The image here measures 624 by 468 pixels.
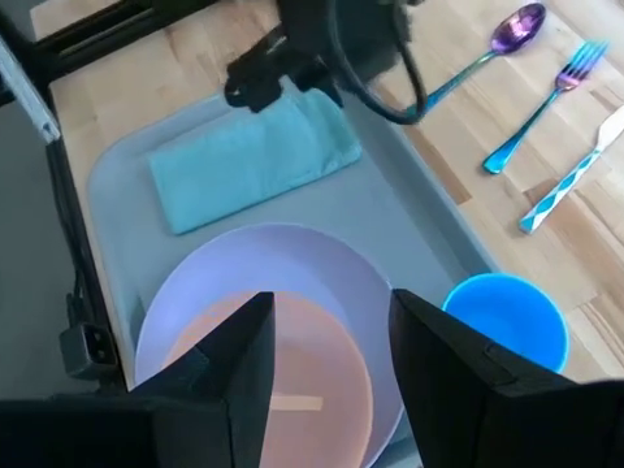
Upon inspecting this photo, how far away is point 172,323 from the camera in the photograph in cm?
41.1

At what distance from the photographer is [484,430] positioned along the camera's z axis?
0.062 metres

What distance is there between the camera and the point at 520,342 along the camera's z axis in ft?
1.142

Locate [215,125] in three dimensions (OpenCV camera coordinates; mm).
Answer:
(-121, -134, 516)

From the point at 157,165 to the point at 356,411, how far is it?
358mm

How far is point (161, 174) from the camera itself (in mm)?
497

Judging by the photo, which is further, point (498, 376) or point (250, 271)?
point (250, 271)

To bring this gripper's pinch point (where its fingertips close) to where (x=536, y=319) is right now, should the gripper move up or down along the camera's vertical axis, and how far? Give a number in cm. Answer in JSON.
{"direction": "down", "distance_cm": 4.5}

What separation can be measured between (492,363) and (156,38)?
675 millimetres

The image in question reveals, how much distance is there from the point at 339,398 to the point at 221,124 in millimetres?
347

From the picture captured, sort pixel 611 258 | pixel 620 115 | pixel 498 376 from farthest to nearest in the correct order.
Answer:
pixel 620 115
pixel 611 258
pixel 498 376

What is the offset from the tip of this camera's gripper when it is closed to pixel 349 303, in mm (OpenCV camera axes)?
(30, 48, 300)

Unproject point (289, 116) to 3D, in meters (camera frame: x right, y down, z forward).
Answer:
(-0.028, -0.141, 0.504)

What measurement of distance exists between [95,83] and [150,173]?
0.671ft

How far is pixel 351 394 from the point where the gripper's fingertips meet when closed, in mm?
256

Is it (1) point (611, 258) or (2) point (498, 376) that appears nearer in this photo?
(2) point (498, 376)

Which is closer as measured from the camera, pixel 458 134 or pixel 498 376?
pixel 498 376

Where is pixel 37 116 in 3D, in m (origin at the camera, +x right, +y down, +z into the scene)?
(-0.372, -0.159, 0.547)

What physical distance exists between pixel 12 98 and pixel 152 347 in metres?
0.461

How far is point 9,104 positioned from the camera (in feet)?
2.048

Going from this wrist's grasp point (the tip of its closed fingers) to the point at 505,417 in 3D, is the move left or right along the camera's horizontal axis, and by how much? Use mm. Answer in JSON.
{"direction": "right", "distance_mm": 21}

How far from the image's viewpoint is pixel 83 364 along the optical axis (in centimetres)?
37.3

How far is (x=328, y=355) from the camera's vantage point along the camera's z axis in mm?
356

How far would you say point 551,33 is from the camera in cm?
51.6

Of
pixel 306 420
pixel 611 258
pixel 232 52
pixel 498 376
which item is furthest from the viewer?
pixel 232 52

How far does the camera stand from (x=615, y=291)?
1.292ft

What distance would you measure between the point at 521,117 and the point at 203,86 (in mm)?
392
